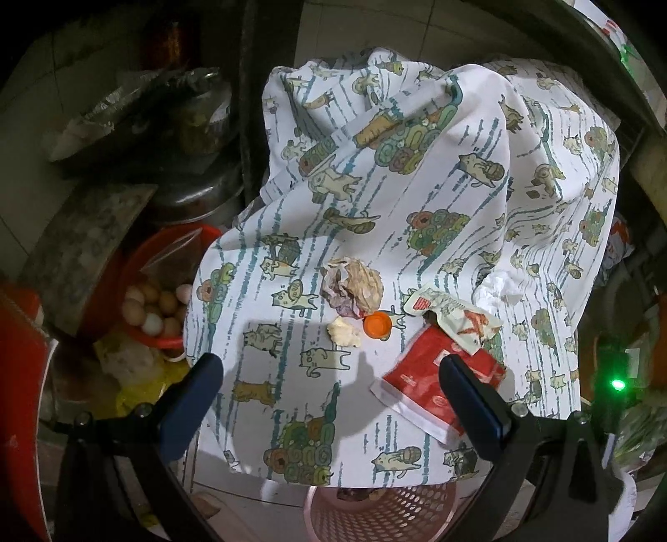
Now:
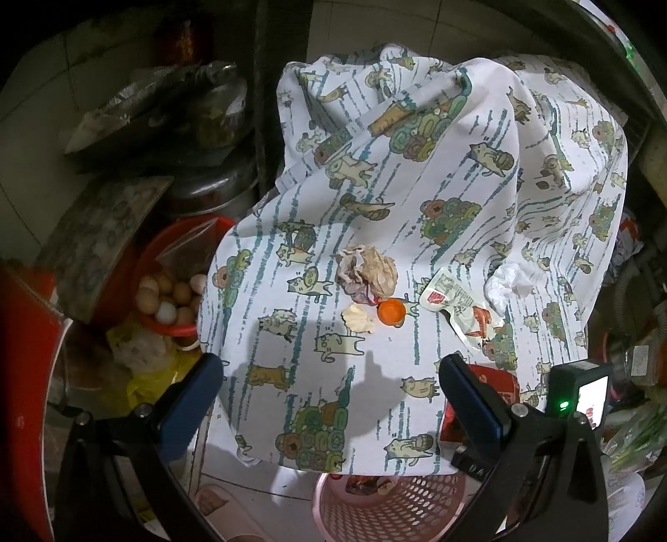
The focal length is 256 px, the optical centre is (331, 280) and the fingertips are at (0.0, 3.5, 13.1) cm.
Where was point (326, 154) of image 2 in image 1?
[311, 164]
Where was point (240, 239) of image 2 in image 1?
[223, 252]
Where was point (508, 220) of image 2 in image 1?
[497, 230]
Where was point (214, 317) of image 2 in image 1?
[199, 330]
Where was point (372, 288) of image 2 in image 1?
[357, 302]
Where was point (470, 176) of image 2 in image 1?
[458, 187]
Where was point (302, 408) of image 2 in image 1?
[288, 423]
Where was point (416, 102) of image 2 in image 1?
[403, 112]
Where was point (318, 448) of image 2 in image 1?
[306, 463]
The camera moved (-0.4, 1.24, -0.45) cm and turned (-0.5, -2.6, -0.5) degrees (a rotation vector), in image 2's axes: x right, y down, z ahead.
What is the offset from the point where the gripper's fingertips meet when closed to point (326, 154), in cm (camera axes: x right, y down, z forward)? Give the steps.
In image 1: (311, 164)
Lens distortion: small
Without the rotation = (311, 164) rotated by (0.5, 2.6, 0.5) degrees = (324, 161)
Parallax in y = 161 − 154 = 7 px, too small to triangulate
Estimated depth ≈ 27.7 cm
Right of the camera ≈ -0.6 cm
Down from the camera ≈ -15.0 cm
Offset = (right, down, depth) − fingertips = (-0.6, -15.0, 27.7) − (0.0, 3.5, 13.1) = (-0.6, -18.5, 14.6) cm
Between the fingers? no
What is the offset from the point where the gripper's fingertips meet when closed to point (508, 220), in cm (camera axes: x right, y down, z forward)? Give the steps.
In image 1: (497, 230)
Lens distortion: too large to triangulate
Estimated depth ≈ 24.4 cm
Right of the camera ≈ 20.9 cm
Down from the camera ≈ -7.2 cm
Offset = (right, down, depth) − fingertips = (20.9, -7.2, 24.4) − (0.0, 3.5, 13.1) = (20.9, -10.7, 11.3) cm
Between the fingers? no
